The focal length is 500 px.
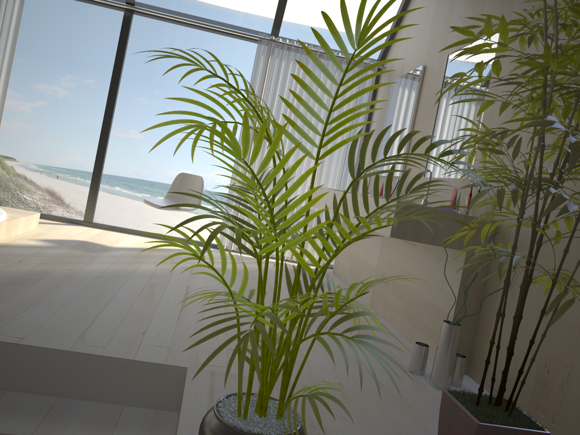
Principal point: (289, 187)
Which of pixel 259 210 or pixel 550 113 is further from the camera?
pixel 550 113

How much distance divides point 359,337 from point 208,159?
556 inches

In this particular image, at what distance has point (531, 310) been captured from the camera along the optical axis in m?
2.10

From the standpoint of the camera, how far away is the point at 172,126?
48.4 ft

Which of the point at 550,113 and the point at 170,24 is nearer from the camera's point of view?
the point at 550,113

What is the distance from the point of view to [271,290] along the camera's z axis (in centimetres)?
352

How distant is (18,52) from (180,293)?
12.5 metres

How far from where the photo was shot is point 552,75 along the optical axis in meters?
1.32

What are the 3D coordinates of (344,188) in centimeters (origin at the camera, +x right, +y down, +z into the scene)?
(53, 1, 489)

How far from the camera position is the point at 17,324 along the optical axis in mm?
1980

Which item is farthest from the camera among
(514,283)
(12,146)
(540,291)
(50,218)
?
(12,146)

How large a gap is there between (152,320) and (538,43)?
1938mm

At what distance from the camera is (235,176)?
187 inches

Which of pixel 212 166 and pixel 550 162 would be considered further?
pixel 212 166

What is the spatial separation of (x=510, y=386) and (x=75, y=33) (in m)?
14.2

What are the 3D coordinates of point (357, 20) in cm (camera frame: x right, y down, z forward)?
(13, -32, 98)

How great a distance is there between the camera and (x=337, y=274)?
4.63 m

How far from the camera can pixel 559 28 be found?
145 cm

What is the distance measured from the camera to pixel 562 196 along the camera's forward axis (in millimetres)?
1118

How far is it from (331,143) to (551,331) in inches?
125

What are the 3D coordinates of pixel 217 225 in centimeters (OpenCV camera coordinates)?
(-216, 113, 1503)

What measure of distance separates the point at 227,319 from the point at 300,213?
0.27 metres

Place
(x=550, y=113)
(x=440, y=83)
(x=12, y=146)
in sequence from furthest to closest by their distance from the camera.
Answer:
(x=12, y=146), (x=440, y=83), (x=550, y=113)
